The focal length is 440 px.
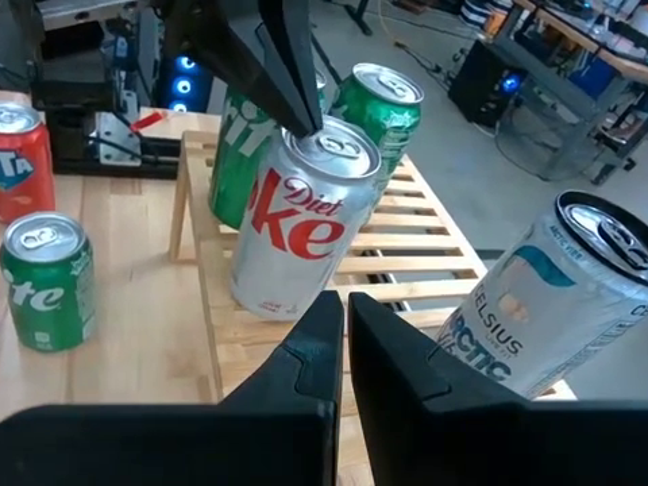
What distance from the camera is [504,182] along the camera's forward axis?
280.9 cm

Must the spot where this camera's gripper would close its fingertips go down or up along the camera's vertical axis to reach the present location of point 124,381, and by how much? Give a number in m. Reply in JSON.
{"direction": "down", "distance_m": 0.108}

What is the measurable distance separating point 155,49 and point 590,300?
1.60 m

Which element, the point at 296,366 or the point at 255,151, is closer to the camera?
the point at 296,366

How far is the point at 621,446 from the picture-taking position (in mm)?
36

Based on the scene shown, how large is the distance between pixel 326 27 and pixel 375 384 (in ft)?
13.92

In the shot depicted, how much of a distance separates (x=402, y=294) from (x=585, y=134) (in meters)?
3.22

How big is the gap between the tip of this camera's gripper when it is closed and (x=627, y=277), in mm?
115

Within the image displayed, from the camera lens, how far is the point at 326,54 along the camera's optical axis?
11.145ft

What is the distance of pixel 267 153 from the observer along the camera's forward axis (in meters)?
0.22

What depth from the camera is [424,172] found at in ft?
8.51

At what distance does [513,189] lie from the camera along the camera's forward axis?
9.144 feet

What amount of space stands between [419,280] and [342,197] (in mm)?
192

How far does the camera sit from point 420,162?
8.714ft

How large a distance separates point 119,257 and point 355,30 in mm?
4124

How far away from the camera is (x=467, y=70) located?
11.120 feet

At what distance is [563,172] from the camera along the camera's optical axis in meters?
3.19

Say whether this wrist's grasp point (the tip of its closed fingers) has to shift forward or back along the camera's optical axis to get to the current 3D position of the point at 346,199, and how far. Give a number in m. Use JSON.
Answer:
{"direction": "forward", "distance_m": 0.103}

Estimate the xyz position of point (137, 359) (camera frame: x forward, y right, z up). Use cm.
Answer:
(41.2, -17.8, -11.1)

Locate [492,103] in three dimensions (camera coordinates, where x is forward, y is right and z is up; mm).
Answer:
(3284, 1250, 1043)

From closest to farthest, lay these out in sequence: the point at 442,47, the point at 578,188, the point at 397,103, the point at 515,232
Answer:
the point at 397,103 < the point at 515,232 < the point at 578,188 < the point at 442,47

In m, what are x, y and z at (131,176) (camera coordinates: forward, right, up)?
(0.581, -0.259, 0.090)

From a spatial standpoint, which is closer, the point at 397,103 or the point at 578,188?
the point at 397,103

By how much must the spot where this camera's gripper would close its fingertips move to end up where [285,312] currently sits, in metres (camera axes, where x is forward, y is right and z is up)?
(0.161, -0.031, -0.025)

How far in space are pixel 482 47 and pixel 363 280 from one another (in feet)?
10.84

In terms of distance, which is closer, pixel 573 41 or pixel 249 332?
pixel 249 332

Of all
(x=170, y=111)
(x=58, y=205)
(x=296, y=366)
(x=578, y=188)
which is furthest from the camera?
(x=578, y=188)
